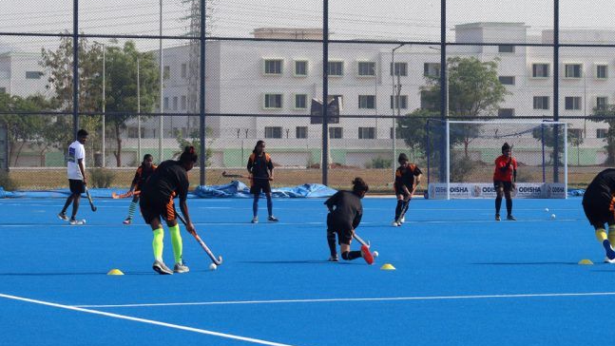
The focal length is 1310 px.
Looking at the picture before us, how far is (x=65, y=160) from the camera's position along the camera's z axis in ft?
202

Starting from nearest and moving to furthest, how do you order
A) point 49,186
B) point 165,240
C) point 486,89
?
point 165,240
point 49,186
point 486,89

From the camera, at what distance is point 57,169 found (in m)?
67.1

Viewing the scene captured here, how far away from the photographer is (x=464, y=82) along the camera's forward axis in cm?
7485

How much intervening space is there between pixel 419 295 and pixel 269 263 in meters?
3.71

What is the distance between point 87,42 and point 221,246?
165 feet

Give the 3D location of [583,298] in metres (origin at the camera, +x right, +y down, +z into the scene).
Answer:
(2.76, 1.26, 13.09)

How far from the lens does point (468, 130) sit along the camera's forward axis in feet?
148

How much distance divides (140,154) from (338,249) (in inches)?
1979

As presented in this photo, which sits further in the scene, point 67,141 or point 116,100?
point 116,100

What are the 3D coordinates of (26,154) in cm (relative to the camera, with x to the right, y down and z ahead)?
(-1565, -103, 7264)

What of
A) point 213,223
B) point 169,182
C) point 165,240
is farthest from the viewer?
point 213,223

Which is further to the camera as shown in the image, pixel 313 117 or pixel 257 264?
pixel 313 117

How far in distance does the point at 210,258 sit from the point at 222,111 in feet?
209

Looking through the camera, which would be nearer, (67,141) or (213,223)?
(213,223)

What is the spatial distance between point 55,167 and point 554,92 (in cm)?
3697

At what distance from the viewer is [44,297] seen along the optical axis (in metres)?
13.0

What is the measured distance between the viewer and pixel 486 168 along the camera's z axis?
51.8 meters

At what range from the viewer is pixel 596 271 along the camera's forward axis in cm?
1590

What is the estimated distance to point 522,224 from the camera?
25.5 metres

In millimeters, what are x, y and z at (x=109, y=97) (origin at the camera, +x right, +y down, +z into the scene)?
(-10588, -4047, 69938)

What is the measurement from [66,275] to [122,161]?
60.5 m

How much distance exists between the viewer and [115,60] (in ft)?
230
